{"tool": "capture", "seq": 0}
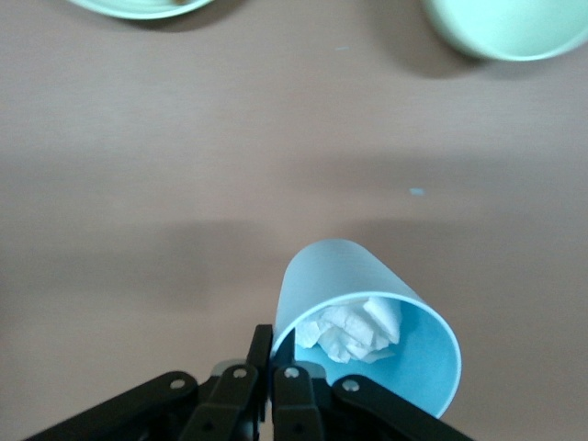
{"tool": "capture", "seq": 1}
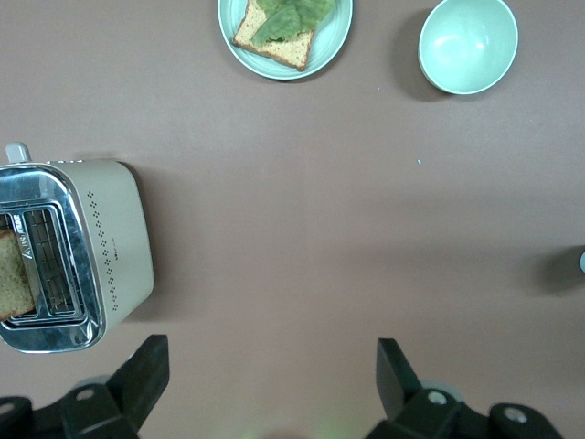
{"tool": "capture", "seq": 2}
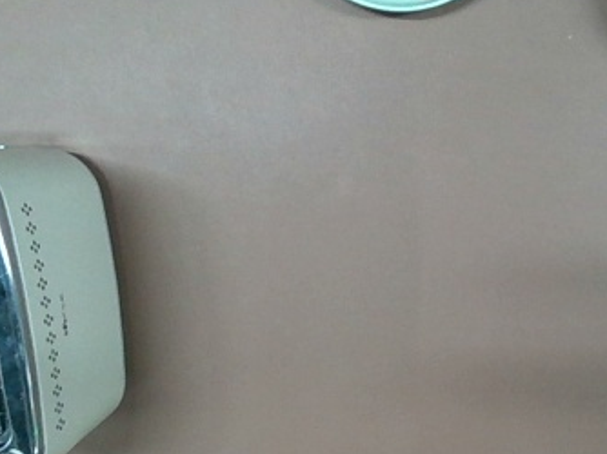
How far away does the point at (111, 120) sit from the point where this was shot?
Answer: 0.650 m
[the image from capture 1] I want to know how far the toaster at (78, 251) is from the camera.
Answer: 0.440 m
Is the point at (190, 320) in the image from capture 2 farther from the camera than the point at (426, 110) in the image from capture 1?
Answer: yes
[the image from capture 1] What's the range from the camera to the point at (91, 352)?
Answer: 0.668 m
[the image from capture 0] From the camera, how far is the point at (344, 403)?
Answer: 0.105 m
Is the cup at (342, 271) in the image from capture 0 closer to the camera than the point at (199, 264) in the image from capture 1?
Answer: yes
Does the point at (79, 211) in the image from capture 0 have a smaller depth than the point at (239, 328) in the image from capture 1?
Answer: yes
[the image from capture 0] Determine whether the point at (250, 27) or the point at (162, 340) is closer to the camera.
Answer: the point at (250, 27)
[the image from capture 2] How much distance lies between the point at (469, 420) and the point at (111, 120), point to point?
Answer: 0.420 m
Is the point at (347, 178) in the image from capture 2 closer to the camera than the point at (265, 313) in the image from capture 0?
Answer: no
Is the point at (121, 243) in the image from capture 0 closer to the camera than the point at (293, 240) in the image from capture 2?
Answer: yes
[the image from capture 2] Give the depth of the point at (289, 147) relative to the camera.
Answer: 0.631 m
